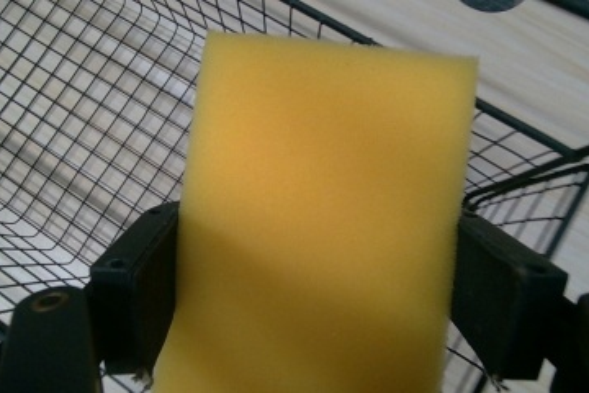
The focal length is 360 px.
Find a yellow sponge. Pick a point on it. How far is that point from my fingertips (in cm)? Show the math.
Where the fingertips would meet: at (298, 223), depth ≈ 11.2 cm
Yellow sponge: at (318, 221), depth ≈ 8.3 cm
Ahead = object depth - fingertip depth = 8.3 - 11.2 = -2.9 cm
Right of the fingertips ≈ 0.2 cm
Down from the fingertips ≈ -0.3 cm
Straight-line distance = √(ahead² + right² + down²) = √((-2.9)² + 0.2² + (-0.3)²) = 2.9 cm
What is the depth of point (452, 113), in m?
0.082
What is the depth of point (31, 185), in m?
0.203
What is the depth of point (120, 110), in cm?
20.4
